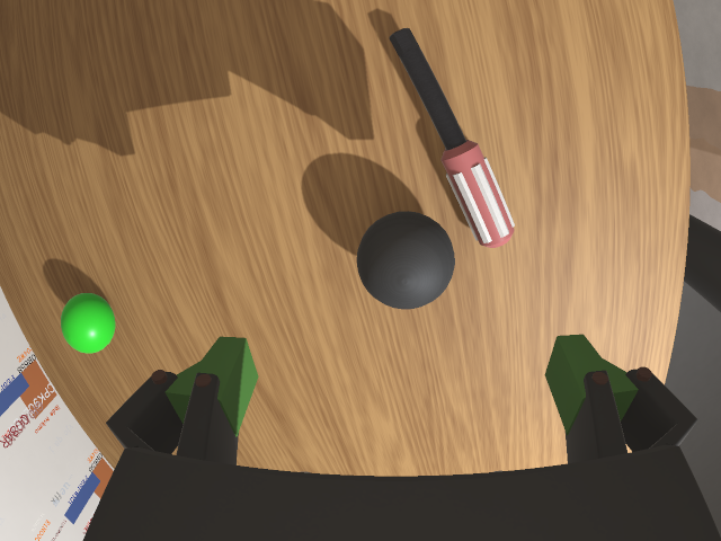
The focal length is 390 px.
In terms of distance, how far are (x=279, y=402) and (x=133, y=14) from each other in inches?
9.84

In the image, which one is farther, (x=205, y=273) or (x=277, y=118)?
(x=205, y=273)

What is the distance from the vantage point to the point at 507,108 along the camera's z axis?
157mm

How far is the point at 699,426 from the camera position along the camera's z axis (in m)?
1.38

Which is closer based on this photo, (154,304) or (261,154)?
(261,154)

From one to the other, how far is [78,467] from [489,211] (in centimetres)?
60.6

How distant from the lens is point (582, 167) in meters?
0.16

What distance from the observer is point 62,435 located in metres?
0.40

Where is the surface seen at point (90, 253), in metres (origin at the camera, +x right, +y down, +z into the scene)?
(-0.179, -0.011, 0.219)

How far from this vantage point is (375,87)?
162 mm

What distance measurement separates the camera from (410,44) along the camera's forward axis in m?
0.14

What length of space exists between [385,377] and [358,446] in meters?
0.07

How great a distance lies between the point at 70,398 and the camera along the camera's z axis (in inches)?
11.53

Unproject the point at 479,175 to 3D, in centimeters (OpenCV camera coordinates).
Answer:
(4.9, -3.9, 15.4)

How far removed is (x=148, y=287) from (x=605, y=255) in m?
0.27

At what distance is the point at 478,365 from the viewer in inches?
8.46
